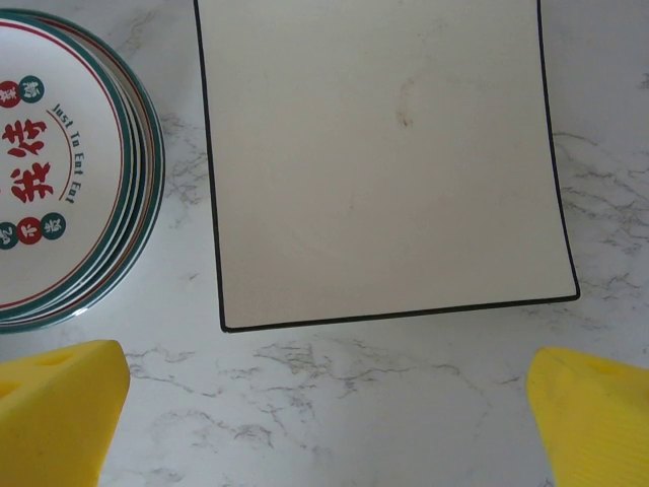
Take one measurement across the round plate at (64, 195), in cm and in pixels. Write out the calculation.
Physical size: about 14.9 cm
Opposite edges: (65, 37), (65, 291)
Apparent size = 291 - 37 = 254 px
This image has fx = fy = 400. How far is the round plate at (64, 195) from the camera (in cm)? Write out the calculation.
Distance = focal length * physical size / apparent size = 400 * 14.9 / 254 = 23.5 cm
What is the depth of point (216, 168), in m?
0.266
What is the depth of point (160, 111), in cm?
26.9
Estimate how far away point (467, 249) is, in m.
0.259
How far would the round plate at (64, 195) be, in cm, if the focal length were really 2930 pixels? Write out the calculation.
Distance = focal length * physical size / apparent size = 2930 * 14.9 / 254 = 171.9 cm
